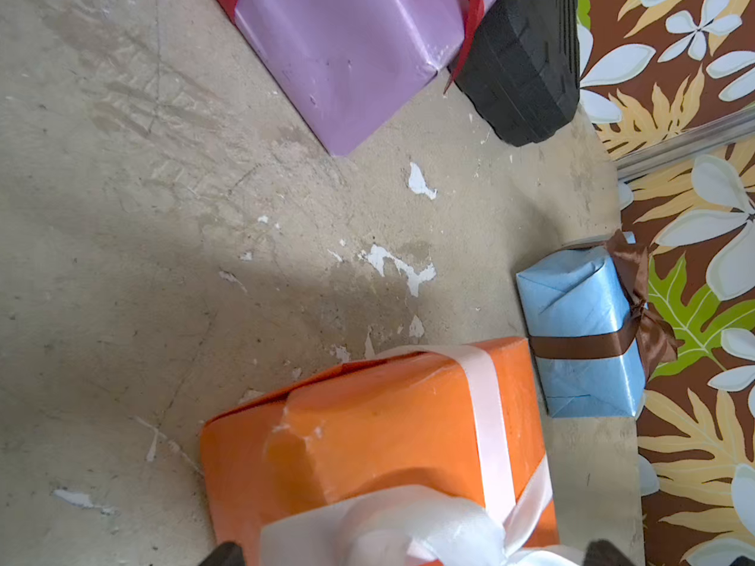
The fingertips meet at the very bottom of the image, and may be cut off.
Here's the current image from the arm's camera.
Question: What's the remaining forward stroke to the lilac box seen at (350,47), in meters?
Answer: about 0.14 meters

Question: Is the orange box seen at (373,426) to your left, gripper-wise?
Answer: yes

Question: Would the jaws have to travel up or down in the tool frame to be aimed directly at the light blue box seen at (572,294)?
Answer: down

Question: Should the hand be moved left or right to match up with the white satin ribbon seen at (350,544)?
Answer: left

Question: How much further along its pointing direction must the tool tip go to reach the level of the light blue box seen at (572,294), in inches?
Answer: about 10 inches

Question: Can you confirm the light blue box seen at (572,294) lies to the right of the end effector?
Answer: yes

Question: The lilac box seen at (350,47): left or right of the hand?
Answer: left

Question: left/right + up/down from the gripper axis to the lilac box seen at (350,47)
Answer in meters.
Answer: left by 0.03 meters; up by 0.12 meters

